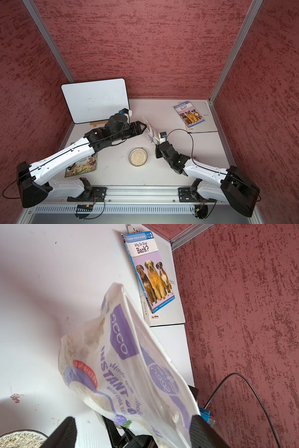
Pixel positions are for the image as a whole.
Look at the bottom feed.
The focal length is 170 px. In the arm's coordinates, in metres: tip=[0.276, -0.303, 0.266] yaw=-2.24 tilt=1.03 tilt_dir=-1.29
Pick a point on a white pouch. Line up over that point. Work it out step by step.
White pouch: pixel (129, 361)
Going straight down, the gripper lands at: (23, 399)
Error right in the image ≈ 0.005 m
Error up in the image ≈ 0.034 m
Image right, in the arm's axes = (cos(yaw), sin(yaw)) = (cos(-2.24), sin(-2.24)) = (-0.620, -0.784)
Image up, in the arm's axes = (-sin(yaw), cos(yaw)) = (0.784, -0.620)
Move = error right · image right + error up · image up = 0.005 · (-0.620, -0.784) + 0.034 · (0.784, -0.620) = (0.024, -0.025) m
New position = tip + move = (0.276, -0.303) + (0.024, -0.025) = (0.300, -0.328) m
Distance to move = √(0.024² + (-0.025)²) = 0.035 m
Lined up before the move (within 0.02 m)? 0.035 ≥ 0.02, so no
